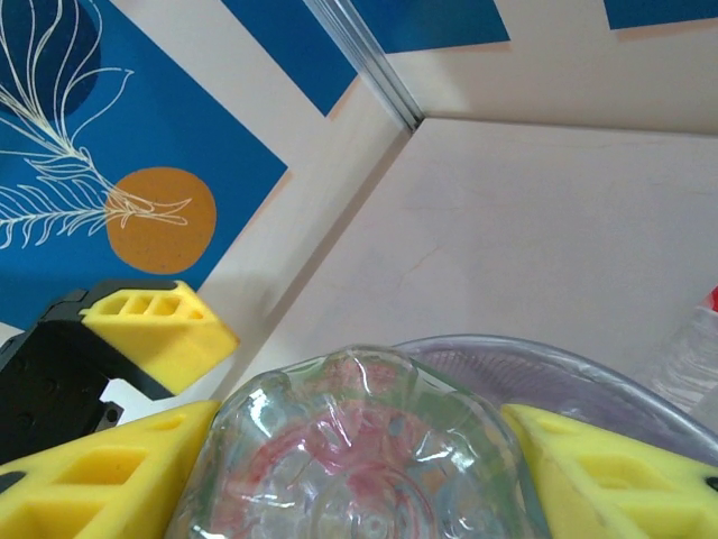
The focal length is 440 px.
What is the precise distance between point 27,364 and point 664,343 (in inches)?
18.49

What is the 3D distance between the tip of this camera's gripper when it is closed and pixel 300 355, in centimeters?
60.4

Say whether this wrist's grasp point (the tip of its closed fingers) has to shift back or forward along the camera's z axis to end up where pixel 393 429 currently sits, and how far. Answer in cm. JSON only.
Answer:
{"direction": "back", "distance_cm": 2.5}

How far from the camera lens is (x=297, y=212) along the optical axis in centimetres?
77.6

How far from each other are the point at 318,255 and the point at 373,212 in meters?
0.134

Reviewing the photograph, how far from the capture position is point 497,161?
640mm

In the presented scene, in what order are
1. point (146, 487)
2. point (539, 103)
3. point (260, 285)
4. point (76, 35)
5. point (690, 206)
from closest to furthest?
point (146, 487) → point (690, 206) → point (76, 35) → point (539, 103) → point (260, 285)

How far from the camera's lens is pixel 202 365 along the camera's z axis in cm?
18.9

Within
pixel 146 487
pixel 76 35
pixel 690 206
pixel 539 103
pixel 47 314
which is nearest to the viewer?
pixel 146 487

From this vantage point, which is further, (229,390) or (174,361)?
(229,390)

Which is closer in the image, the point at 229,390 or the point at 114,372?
the point at 114,372

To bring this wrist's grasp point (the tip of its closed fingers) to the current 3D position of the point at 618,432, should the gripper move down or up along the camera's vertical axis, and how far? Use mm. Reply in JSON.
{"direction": "down", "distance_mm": 27}

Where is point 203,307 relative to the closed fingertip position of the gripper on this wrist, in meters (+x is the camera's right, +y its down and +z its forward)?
(-0.063, -0.018, 0.084)

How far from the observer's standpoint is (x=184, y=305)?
18.1cm

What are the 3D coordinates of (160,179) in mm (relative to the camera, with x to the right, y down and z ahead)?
(-280, -129, 627)

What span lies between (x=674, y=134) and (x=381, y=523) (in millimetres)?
595

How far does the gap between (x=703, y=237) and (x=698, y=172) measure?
0.269ft

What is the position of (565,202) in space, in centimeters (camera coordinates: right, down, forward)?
(25.5, -8.1, 53.6)

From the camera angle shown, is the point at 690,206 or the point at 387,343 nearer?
the point at 690,206

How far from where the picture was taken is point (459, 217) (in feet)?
2.068

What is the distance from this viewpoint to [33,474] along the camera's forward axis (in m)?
0.063

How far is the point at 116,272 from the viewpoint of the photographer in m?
0.629

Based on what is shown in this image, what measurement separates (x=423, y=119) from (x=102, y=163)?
0.546 meters

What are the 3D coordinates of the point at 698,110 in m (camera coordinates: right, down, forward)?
(0.369, -0.172, 0.472)

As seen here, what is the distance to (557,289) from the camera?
0.486 meters

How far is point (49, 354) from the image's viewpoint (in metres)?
0.182

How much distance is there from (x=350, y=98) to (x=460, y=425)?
76.8cm
